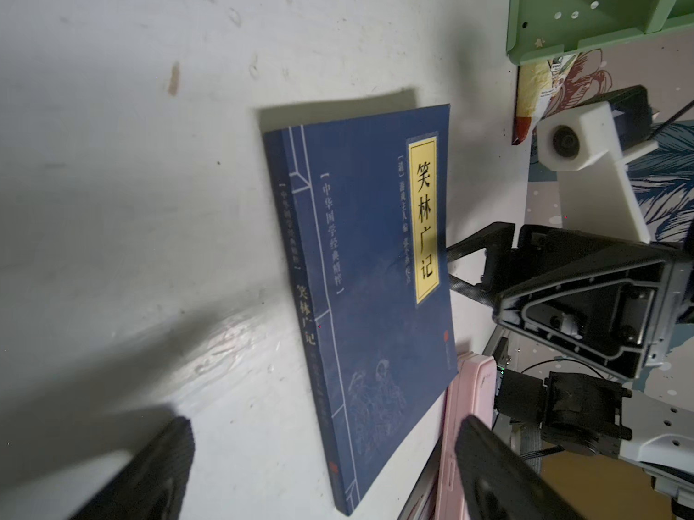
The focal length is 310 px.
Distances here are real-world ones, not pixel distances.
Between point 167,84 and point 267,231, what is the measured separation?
5.1cm

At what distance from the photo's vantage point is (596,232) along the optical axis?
217 mm

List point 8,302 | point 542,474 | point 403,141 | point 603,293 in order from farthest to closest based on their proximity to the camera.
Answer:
1. point 542,474
2. point 603,293
3. point 403,141
4. point 8,302

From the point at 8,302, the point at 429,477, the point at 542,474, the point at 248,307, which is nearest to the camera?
the point at 8,302

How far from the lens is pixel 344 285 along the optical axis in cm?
13.9

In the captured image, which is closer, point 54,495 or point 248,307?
point 54,495

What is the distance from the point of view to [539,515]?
0.065 meters

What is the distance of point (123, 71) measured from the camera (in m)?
0.068

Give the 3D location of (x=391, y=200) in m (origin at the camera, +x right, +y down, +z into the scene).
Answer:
(0.022, -0.029, 0.160)

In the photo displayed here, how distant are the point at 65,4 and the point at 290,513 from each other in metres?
0.181

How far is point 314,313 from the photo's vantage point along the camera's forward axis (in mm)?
126

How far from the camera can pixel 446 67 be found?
22.5 cm

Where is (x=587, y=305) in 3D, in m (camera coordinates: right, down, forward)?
(0.133, 0.023, 0.186)

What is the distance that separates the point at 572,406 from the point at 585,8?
424 millimetres

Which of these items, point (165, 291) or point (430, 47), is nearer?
point (165, 291)

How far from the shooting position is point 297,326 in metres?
0.131

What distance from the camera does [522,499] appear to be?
0.227ft

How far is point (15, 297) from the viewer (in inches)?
2.31

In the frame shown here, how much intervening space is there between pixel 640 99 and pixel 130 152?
9.89 inches

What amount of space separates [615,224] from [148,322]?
0.836ft

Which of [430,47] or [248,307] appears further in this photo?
[430,47]

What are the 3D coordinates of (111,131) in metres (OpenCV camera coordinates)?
(-0.055, -0.028, 0.068)

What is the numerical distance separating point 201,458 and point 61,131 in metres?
0.096
